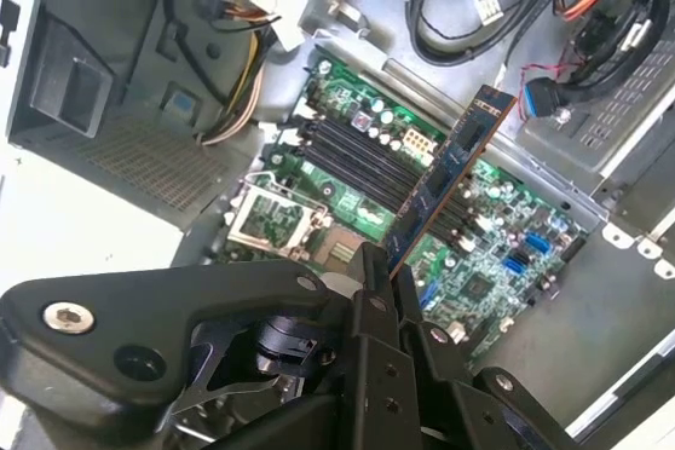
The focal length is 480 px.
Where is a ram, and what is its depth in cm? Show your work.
Pixel: (453, 163)
Opposite edges: (388, 259), (500, 91)
Apparent size = √((500 − 388)² + (259 − 91)²) = 202 px
Actual size ≈ 6.1 cm
Depth = focal length × actual size / apparent size = 480 × 6.1 / 202 = 14.5 cm
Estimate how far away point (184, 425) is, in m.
0.290
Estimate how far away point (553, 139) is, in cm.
29.3
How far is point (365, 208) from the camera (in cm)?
36.7
